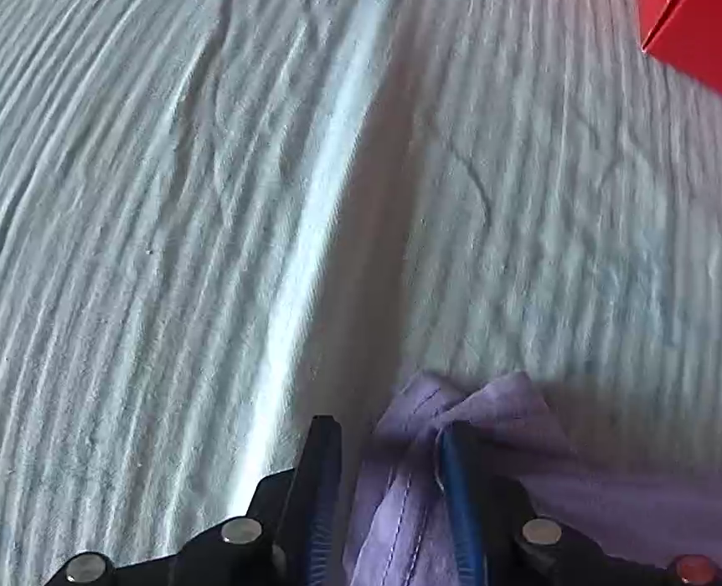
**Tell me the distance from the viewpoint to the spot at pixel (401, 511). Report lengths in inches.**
The camera is 5.0 inches from the spot at pixel (401, 511).

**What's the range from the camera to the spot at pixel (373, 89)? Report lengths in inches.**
The camera is 6.6 inches from the spot at pixel (373, 89).

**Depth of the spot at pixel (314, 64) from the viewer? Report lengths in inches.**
Close to 6.7 inches.

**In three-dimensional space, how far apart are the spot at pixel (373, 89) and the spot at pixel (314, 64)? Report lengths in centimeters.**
~2.4 centimeters

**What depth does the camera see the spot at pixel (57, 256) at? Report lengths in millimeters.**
That's 147 millimeters.

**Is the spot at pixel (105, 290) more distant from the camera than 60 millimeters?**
yes

